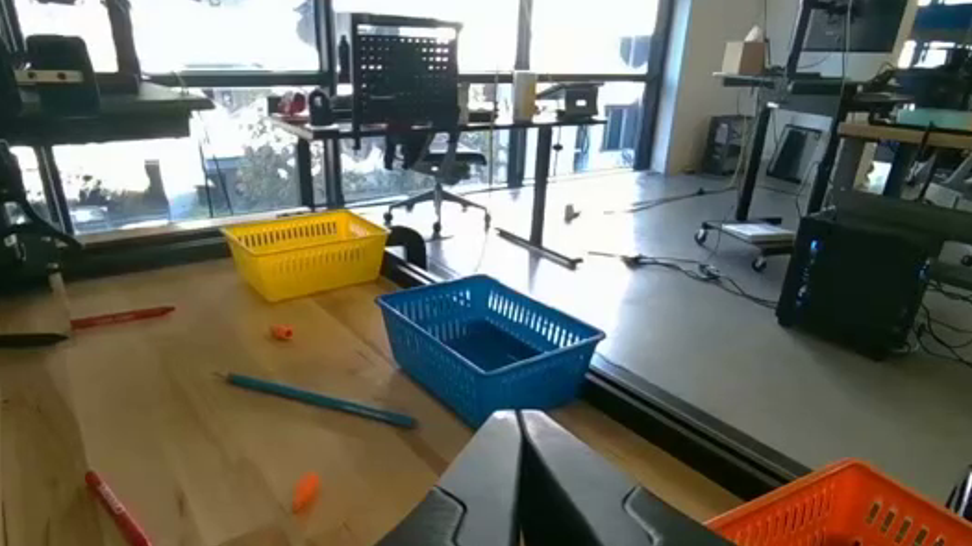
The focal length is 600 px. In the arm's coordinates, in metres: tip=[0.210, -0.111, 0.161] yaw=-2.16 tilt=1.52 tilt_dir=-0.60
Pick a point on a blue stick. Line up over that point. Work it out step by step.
Blue stick: pixel (321, 400)
Where the gripper would land: below the image
Offset right in the image ≈ -0.110 m
Offset up in the image ≈ 0.286 m
Image right, in the arm's axes = (cos(yaw), sin(yaw)) = (cos(-2.16), sin(-2.16)) = (-0.556, -0.831)
Image up, in the arm's axes = (-sin(yaw), cos(yaw)) = (0.831, -0.556)
Move = offset right × image right + offset up × image up = -0.110 × (-0.556, -0.831) + 0.286 × (0.831, -0.556) = (0.299, -0.068) m
Goal = tip + move = (0.210, -0.111) + (0.299, -0.068) = (0.509, -0.179) m
Length of the move = √(0.299² + (-0.068)²) = 0.307 m
Lined up before the move (within 0.02 m)? 0.307 ≥ 0.02, so no
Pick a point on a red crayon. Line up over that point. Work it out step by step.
Red crayon: pixel (119, 513)
Where the gripper would land: below the image
Offset right in the image ≈ -0.196 m
Offset up in the image ≈ 0.167 m
Image right, in the arm's axes = (cos(yaw), sin(yaw)) = (cos(-2.16), sin(-2.16)) = (-0.556, -0.831)
Image up, in the arm's axes = (-sin(yaw), cos(yaw)) = (0.831, -0.556)
Move = offset right × image right + offset up × image up = -0.196 × (-0.556, -0.831) + 0.167 × (0.831, -0.556) = (0.248, 0.070) m
Goal = tip + move = (0.210, -0.111) + (0.248, 0.070) = (0.458, -0.041) m
Length of the move = √(0.248² + 0.070²) = 0.258 m
Lined up before the move (within 0.02 m)? 0.258 ≥ 0.02, so no
